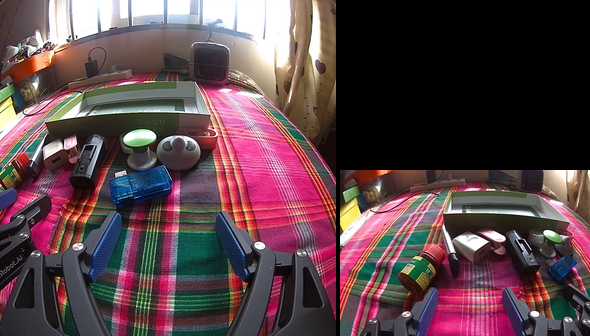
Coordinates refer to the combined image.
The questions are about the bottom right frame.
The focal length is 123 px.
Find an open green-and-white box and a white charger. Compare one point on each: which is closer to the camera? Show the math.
Open green-and-white box: at (502, 210), depth ≈ 26.5 cm
White charger: at (472, 246), depth ≈ 14.7 cm
Comparison: 14.7 < 26.5
Answer: white charger
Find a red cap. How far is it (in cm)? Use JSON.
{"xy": [434, 253], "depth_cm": 13.2}
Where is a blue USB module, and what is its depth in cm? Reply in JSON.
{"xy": [562, 268], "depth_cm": 12.9}
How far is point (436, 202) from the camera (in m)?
0.322
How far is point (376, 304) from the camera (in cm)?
10.9
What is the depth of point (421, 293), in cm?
11.4
